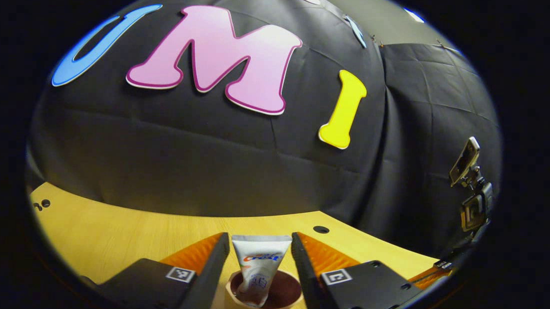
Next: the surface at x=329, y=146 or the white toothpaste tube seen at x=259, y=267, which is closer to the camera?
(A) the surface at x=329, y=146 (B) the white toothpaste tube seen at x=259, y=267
(B)
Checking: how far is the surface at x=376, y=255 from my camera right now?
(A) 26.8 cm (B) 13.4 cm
(A)
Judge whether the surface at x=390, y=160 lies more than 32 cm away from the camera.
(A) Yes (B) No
(A)
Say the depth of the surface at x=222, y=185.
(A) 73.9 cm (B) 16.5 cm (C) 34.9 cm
(C)
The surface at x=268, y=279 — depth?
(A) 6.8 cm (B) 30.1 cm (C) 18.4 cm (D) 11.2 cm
(D)
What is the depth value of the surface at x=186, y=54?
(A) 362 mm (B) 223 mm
(B)
